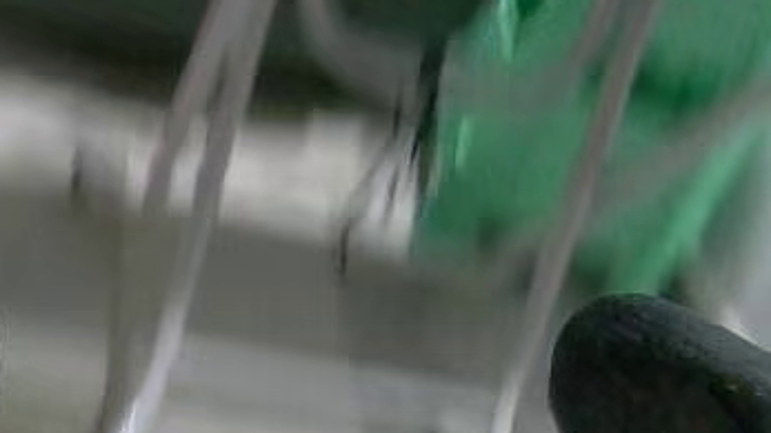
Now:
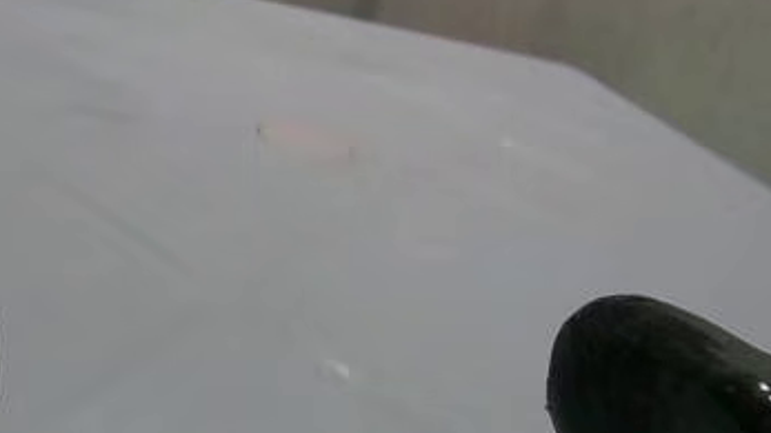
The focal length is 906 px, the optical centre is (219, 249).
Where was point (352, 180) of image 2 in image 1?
out of view
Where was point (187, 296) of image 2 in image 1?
out of view
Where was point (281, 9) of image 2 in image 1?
out of view
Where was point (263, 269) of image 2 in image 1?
out of view
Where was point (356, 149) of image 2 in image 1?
out of view
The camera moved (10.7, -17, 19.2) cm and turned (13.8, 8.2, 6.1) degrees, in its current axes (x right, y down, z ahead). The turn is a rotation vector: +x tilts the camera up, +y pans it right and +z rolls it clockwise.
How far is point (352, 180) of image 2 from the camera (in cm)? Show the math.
Match in image 1: out of view, so can't triangulate
Depth ≈ 42.4 cm
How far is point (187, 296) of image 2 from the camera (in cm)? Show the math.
Match in image 1: out of view, so can't triangulate
Depth ≈ 28.0 cm
